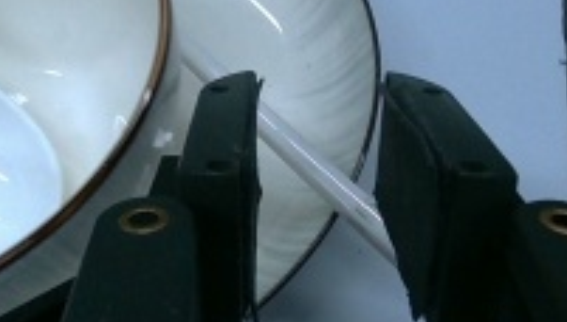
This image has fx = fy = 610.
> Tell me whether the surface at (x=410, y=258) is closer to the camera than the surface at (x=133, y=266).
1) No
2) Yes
1
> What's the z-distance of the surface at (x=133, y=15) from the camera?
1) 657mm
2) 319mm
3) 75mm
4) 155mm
4
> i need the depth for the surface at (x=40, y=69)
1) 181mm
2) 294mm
1
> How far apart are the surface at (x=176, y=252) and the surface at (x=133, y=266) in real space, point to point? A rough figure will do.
5mm
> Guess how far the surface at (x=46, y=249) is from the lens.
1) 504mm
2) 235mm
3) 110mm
3
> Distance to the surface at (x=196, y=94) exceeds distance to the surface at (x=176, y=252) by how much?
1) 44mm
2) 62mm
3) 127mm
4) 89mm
3
